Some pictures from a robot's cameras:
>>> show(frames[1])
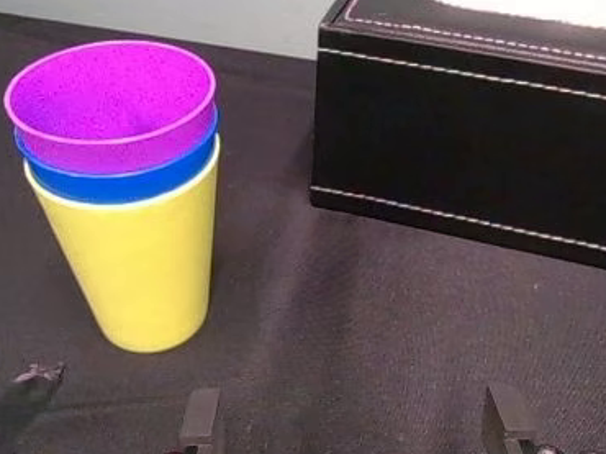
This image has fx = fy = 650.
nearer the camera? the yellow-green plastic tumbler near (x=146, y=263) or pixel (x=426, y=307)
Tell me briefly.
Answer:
The yellow-green plastic tumbler near (x=146, y=263) is nearer the lens.
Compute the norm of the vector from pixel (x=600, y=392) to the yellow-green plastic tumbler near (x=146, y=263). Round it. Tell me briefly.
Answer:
About 17 centimetres, straight-line.
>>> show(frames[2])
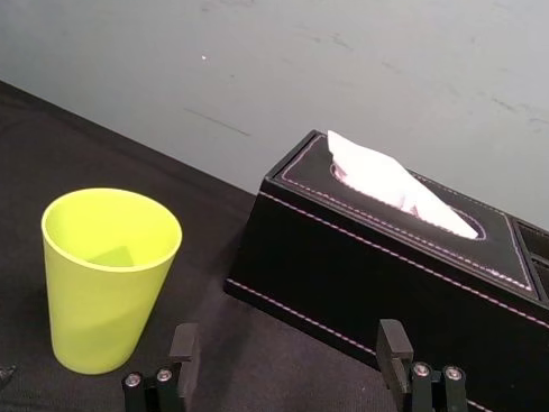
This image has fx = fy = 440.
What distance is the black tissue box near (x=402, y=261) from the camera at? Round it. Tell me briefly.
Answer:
Around 26 centimetres.
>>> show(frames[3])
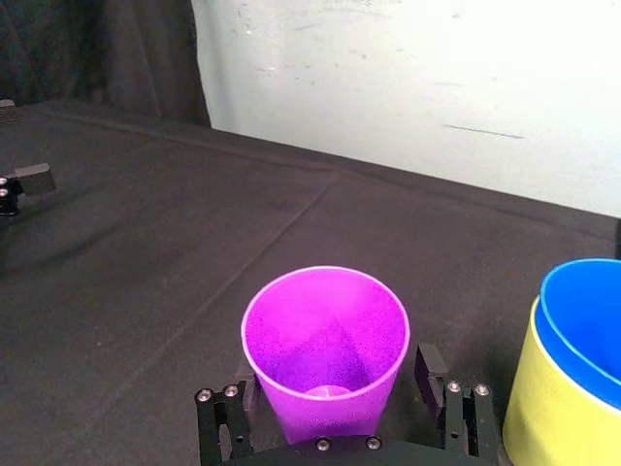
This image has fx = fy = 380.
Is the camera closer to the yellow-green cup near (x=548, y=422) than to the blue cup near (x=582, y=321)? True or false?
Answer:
True.
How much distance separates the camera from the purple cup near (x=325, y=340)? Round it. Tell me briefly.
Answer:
Its depth is about 19 centimetres.
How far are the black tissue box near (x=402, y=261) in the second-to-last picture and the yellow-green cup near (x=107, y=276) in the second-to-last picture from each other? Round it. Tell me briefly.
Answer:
Roughly 16 centimetres in a straight line.
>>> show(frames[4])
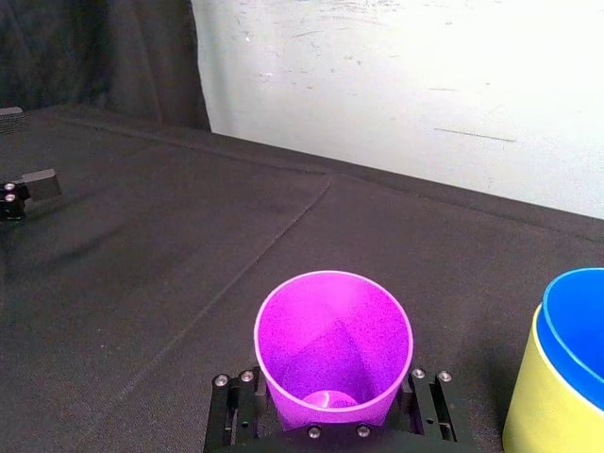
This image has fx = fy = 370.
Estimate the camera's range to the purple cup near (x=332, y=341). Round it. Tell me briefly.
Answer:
Looks like 18 centimetres.
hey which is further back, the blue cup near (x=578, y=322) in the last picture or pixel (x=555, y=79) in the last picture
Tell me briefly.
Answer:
pixel (x=555, y=79) in the last picture
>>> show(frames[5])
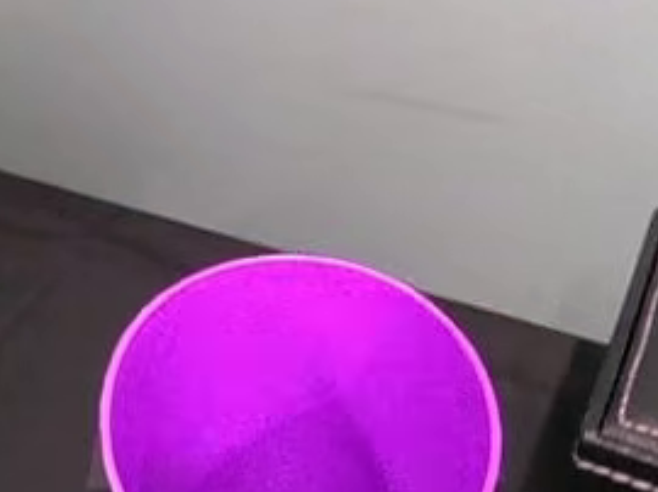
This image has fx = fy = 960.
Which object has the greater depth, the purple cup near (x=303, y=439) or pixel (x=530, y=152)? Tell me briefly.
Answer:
It would be pixel (x=530, y=152).
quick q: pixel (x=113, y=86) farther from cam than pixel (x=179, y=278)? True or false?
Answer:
True.
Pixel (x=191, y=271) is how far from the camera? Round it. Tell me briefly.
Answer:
Maybe 49 centimetres.
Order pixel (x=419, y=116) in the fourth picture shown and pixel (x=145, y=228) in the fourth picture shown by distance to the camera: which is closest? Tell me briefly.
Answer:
pixel (x=145, y=228) in the fourth picture shown
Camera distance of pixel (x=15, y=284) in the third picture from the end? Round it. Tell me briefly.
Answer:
Looks like 29 centimetres.
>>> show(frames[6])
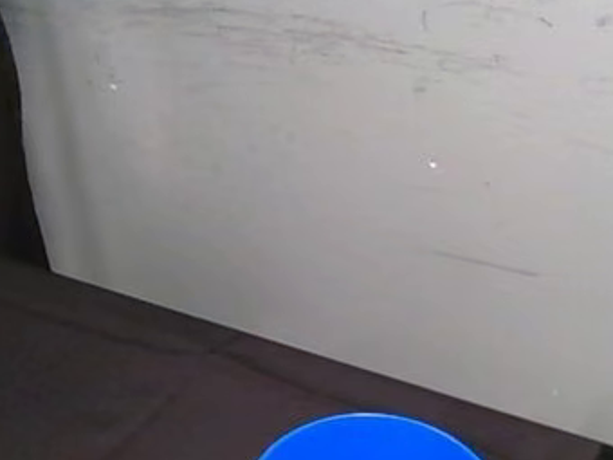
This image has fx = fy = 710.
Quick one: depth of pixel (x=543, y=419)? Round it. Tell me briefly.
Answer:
It's roughly 71 centimetres from the lens.
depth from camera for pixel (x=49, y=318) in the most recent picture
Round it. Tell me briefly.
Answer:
Pixel (x=49, y=318) in the most recent picture sits about 53 centimetres away.
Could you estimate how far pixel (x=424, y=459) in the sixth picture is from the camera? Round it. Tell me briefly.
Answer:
Estimated at 17 centimetres.
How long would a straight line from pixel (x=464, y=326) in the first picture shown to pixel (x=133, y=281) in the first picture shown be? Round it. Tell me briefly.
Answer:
Approximately 13 centimetres.
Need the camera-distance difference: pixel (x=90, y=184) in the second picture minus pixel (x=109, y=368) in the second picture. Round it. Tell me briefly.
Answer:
Roughly 14 centimetres farther from the camera.
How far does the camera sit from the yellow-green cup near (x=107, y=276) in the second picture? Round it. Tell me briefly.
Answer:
I'd say 18 centimetres.
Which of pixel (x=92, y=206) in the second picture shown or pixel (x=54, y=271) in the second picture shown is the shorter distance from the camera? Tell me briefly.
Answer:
Pixel (x=54, y=271) in the second picture shown is nearer.
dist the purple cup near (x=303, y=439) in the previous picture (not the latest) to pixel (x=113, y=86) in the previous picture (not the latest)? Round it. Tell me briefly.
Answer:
It comes to 70 centimetres.
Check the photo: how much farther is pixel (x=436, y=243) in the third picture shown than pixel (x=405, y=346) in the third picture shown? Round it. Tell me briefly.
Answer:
By about 17 centimetres.
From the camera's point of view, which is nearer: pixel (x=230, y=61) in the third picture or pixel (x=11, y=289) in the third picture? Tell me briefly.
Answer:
It looks like pixel (x=11, y=289) in the third picture is nearer.
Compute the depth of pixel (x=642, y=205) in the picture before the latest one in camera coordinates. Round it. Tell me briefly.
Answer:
Roughly 70 centimetres.
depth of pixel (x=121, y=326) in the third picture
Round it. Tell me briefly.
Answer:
It's roughly 26 centimetres from the lens.
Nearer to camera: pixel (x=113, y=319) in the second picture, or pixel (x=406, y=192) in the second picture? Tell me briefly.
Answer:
The nearer one is pixel (x=113, y=319) in the second picture.
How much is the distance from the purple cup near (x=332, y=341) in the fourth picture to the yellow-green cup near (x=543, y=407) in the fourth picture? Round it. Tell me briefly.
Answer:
Around 9 centimetres.
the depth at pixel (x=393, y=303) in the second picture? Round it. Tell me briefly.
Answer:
27 centimetres.
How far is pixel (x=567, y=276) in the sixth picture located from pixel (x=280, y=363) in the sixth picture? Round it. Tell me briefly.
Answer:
Somewhere around 31 centimetres.
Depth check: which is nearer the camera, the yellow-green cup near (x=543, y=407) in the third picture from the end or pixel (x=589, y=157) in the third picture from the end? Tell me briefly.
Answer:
That's the yellow-green cup near (x=543, y=407) in the third picture from the end.
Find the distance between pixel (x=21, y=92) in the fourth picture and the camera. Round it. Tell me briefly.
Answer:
It's about 62 centimetres away.
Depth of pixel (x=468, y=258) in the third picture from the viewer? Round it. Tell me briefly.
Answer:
Maybe 29 centimetres.
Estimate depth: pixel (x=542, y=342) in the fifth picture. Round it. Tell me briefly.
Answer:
That's 46 centimetres.
